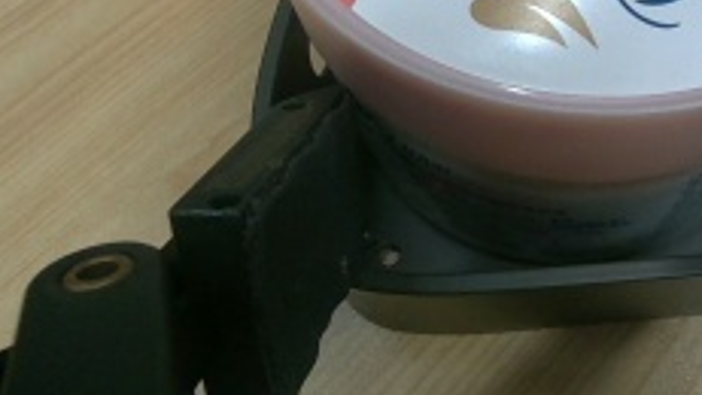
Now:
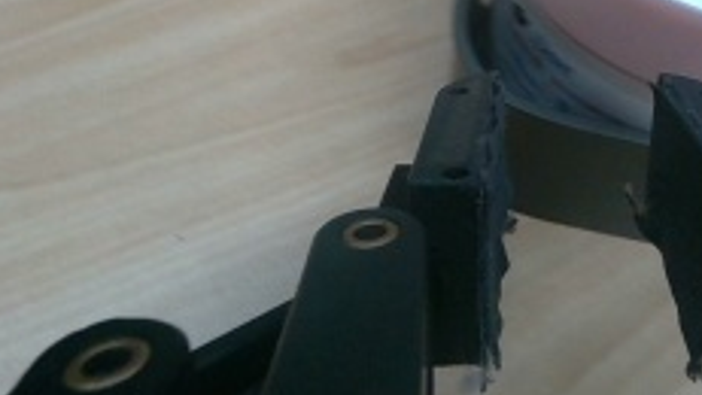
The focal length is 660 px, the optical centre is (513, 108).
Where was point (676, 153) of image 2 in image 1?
on the gripper
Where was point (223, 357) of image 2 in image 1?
on the gripper
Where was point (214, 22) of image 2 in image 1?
[12, 175]
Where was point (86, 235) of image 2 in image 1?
out of view
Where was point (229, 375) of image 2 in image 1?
on the gripper
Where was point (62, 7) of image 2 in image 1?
out of view
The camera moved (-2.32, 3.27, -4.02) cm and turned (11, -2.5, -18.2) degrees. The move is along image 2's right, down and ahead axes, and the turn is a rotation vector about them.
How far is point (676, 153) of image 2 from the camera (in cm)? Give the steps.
In image 1: it moves with the camera, so can't triangulate
Depth ≈ 8.6 cm
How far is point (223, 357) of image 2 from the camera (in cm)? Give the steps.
In image 1: it moves with the camera, so can't triangulate
Depth ≈ 6.2 cm
